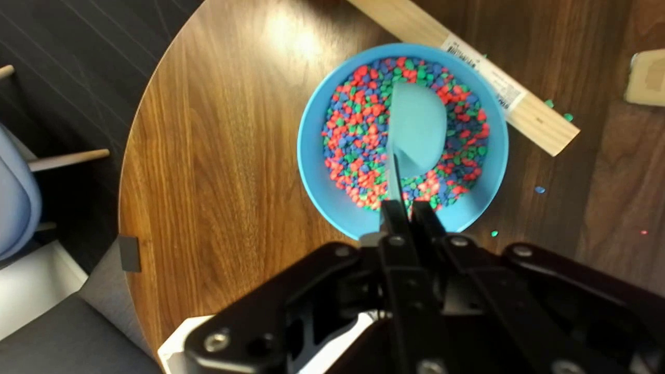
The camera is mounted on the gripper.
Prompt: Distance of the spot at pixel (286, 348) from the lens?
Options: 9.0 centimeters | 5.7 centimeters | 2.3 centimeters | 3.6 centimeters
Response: 9.0 centimeters

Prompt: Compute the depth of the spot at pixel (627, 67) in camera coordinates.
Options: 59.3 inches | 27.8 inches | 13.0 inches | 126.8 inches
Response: 13.0 inches

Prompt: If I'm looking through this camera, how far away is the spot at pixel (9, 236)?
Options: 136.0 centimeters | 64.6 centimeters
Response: 136.0 centimeters

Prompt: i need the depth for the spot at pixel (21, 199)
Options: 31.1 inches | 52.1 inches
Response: 52.1 inches

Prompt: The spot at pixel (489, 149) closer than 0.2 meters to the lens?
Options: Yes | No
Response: No

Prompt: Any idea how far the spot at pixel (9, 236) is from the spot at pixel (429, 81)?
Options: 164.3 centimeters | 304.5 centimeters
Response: 164.3 centimeters

